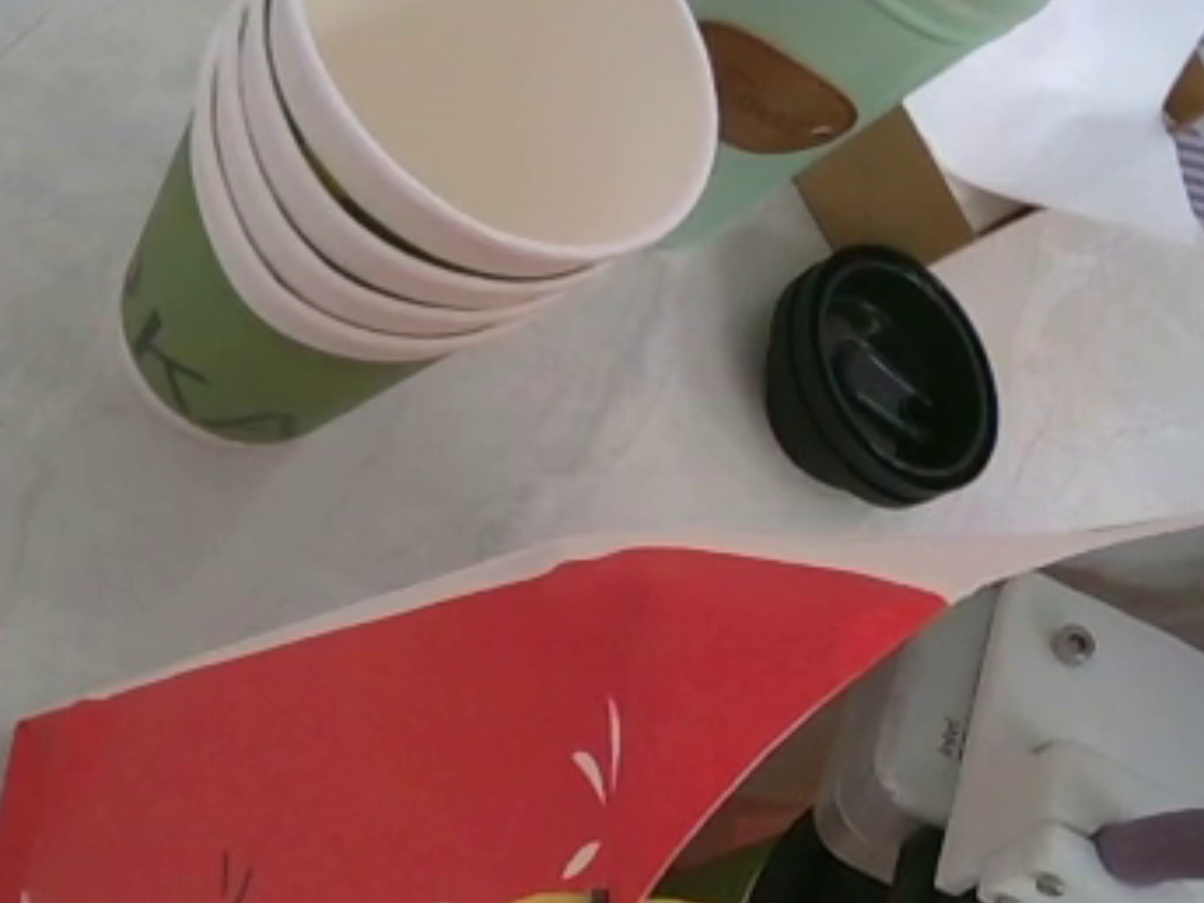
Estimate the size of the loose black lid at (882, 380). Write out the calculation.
True size ≈ 9.0 cm
Opposite edges: (882, 246), (882, 505)
Size in the image = 505 − 246 = 259 px
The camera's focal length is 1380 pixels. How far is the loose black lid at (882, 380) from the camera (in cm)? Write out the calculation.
Depth = focal length × true size ÷ size in the image = 1380 × 9.0 ÷ 259 = 48.0 cm
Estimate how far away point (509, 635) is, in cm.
13.7
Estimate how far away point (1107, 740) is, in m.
0.185
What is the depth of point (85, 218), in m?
0.356
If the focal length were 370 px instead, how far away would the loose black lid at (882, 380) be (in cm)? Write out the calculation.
Depth = focal length × true size ÷ size in the image = 370 × 9.0 ÷ 259 = 12.9 cm
